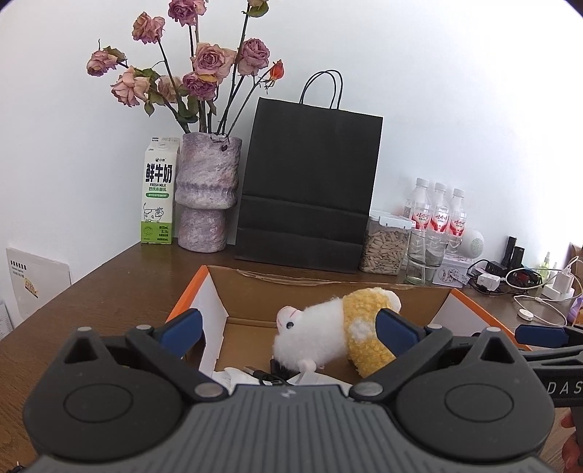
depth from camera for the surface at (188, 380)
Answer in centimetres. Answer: 6.2 centimetres
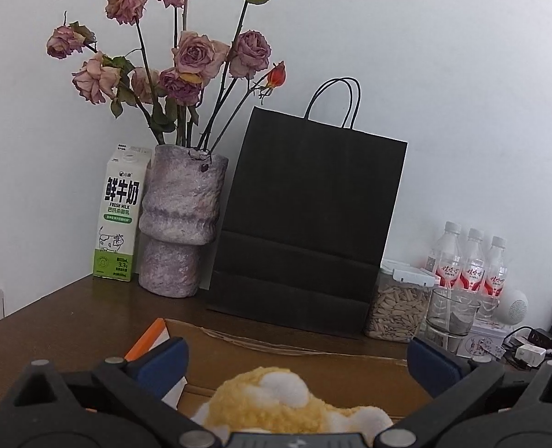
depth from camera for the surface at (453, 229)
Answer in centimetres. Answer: 58.6 centimetres
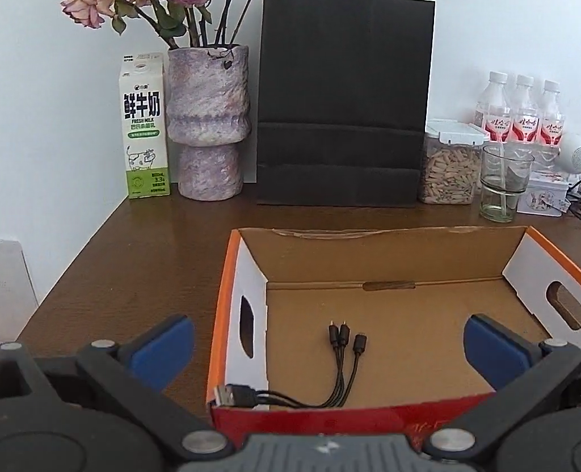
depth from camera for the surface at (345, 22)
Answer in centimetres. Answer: 55.0 centimetres
